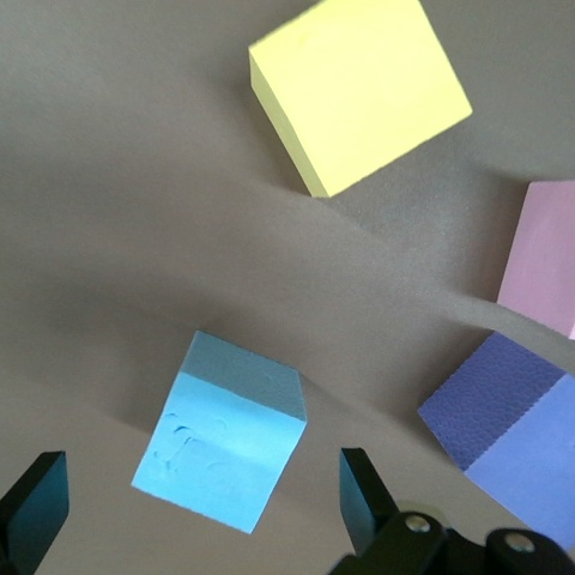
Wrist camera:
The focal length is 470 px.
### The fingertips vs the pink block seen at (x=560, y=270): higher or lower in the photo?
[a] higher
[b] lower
b

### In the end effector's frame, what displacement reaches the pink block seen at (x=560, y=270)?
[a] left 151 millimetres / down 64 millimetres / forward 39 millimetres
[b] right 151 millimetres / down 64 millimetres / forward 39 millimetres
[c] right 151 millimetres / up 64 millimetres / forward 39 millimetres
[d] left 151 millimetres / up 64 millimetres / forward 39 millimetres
c

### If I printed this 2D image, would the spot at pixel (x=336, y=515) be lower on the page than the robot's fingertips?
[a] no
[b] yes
b

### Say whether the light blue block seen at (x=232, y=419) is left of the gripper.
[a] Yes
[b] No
b

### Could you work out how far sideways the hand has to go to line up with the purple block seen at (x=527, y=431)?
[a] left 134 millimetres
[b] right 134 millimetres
b

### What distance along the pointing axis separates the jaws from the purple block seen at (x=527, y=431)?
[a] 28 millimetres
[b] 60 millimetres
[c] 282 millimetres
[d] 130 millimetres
a

